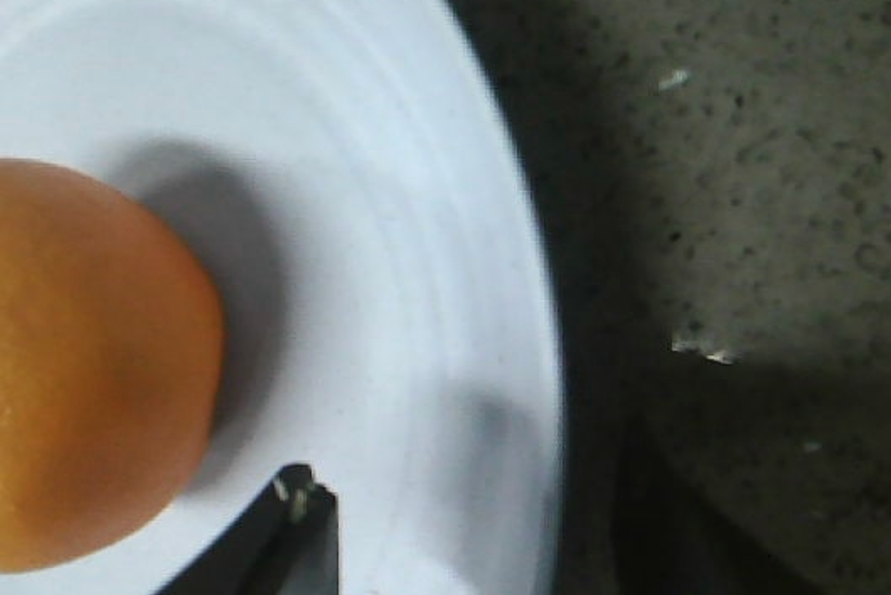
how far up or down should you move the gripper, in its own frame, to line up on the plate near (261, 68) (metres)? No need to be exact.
0.05 up
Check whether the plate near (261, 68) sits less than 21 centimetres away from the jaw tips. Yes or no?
Yes
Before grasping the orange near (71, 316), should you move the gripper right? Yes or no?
No
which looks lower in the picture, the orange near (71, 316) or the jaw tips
The jaw tips
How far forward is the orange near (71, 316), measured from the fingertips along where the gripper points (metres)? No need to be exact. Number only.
0.02
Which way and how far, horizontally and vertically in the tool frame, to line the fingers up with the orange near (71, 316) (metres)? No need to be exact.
0.06 left and 0.02 up
